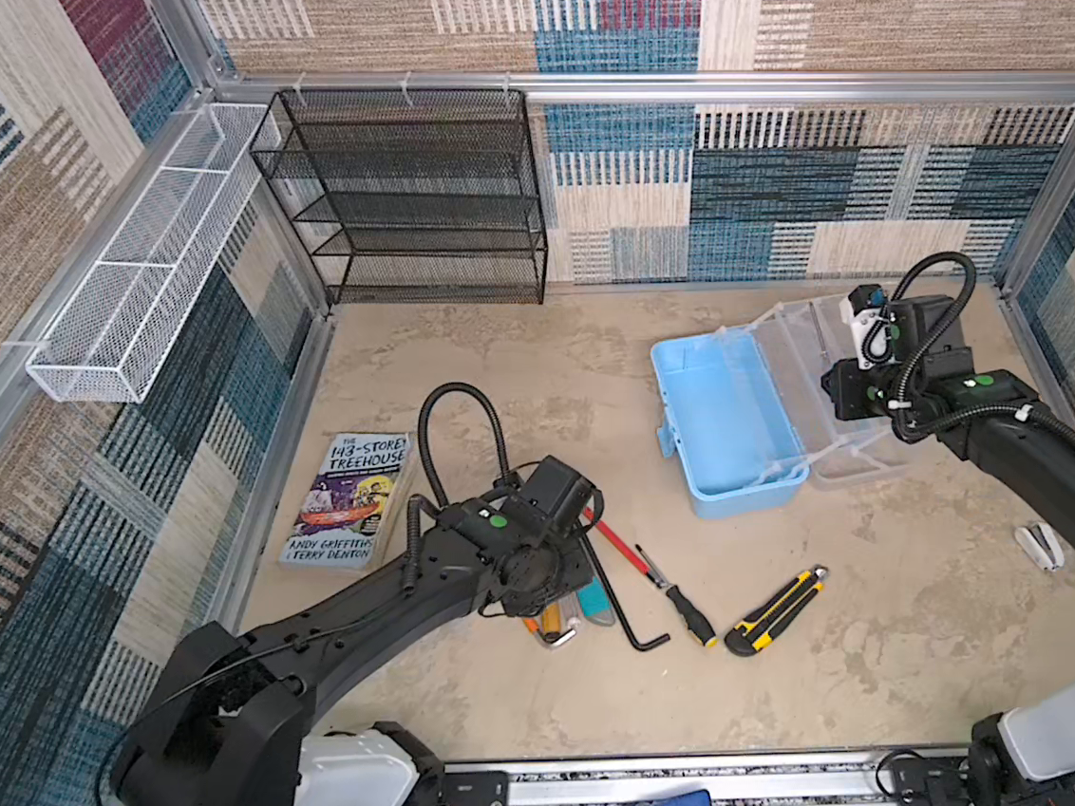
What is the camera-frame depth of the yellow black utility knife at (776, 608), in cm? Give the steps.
Physical size ≈ 16.4 cm
Opposite edges: (731, 653), (822, 563)
Apparent size = √((822 - 731)² + (653 - 563)²) = 128 px
Focal length ≈ 720 px
Distance = focal length × physical size / apparent size = 720 × 16.4 / 128 = 92.2 cm
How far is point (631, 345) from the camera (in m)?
1.153
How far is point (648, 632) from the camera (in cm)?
86.8
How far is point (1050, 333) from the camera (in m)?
1.173
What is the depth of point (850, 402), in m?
0.794
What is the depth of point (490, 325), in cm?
118.8
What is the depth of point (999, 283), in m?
1.260
